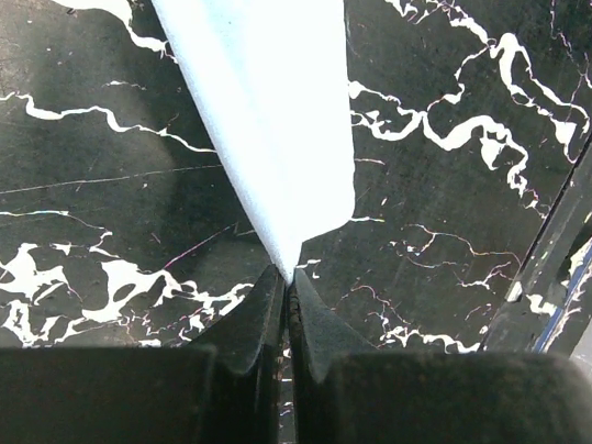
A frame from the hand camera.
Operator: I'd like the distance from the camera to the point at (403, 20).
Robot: about 18.4 centimeters
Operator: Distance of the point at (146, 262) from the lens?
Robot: about 16.9 centimeters
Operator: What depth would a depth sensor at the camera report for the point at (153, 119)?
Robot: about 15.2 centimeters
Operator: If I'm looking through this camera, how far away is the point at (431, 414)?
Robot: about 3.0 centimeters
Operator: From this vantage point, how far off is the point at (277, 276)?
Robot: about 13.2 centimeters
